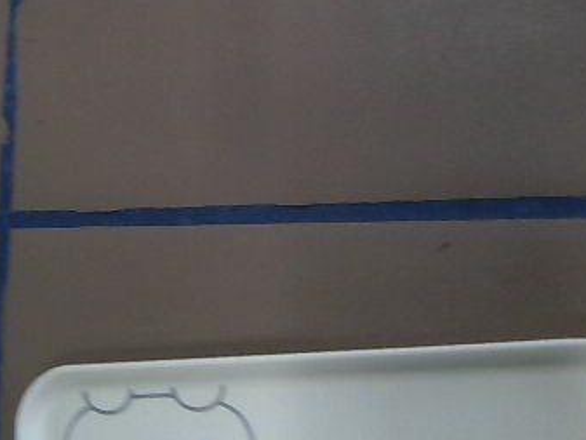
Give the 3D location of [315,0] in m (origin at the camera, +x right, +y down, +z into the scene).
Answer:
(0.012, -0.116, 0.424)

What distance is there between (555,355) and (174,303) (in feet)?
0.60

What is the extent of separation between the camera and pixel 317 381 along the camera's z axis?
1.315 feet

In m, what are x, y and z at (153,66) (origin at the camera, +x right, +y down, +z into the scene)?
(-0.077, -0.086, 0.440)

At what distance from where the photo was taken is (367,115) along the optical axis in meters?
0.41

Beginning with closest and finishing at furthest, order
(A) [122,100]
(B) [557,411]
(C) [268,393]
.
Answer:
(B) [557,411], (C) [268,393], (A) [122,100]

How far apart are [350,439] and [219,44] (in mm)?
213

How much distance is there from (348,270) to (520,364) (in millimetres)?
87

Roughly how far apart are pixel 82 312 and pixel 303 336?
12.2 cm

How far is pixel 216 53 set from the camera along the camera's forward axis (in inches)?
17.05

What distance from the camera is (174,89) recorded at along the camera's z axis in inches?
17.16

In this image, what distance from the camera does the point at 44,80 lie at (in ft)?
1.49

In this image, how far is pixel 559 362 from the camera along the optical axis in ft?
1.24

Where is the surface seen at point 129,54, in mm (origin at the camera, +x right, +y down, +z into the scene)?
(-92, -94, 445)

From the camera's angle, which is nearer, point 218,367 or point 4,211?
point 218,367

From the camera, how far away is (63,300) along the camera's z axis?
436mm

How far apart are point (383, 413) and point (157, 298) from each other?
0.417 feet

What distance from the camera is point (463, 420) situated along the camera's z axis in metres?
0.39

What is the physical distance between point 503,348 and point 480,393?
2.4 centimetres

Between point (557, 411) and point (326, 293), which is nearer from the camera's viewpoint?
point (557, 411)

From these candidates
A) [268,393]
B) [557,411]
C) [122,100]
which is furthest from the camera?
[122,100]

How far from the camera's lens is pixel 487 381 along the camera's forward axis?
38.4cm
